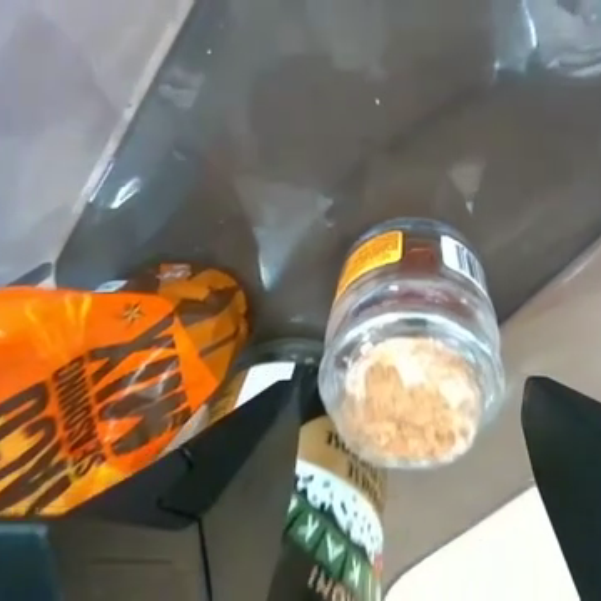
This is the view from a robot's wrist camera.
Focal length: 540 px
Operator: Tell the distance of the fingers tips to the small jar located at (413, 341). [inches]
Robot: Approx. 0.7 in
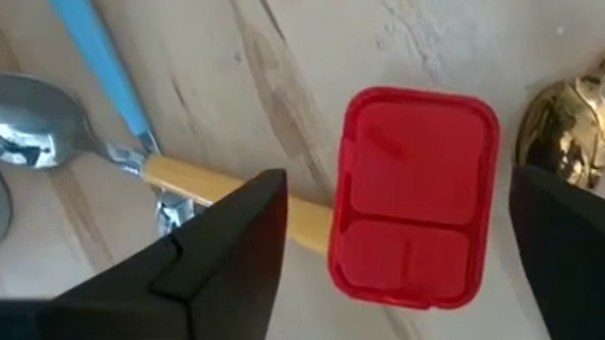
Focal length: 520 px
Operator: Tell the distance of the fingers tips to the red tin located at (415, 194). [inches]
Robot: Approx. 1.9 in
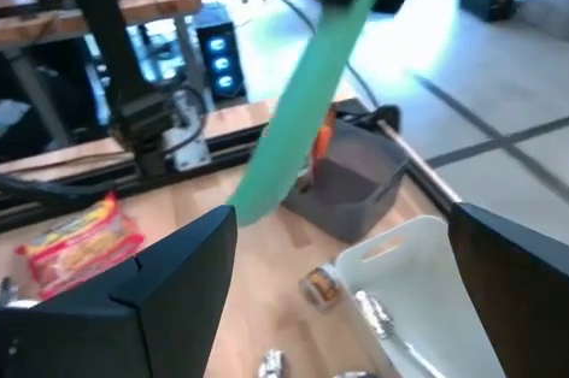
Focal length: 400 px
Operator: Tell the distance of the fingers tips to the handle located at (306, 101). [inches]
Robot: Approx. 1.5 in
